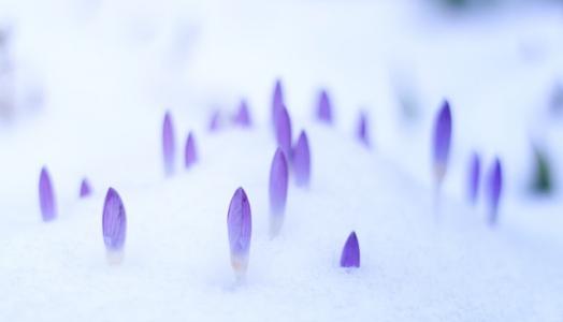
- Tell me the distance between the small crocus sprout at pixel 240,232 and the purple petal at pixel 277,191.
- 4.8 cm
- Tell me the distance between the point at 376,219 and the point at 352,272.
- 6.6 cm
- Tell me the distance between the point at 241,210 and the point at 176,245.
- 5.7 cm
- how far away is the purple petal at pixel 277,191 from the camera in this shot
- 63.6 cm
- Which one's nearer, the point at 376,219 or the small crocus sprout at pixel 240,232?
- the small crocus sprout at pixel 240,232
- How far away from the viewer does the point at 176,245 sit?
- 63.3 cm
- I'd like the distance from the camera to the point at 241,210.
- 59.3 cm
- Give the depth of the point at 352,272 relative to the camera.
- 63.0 cm
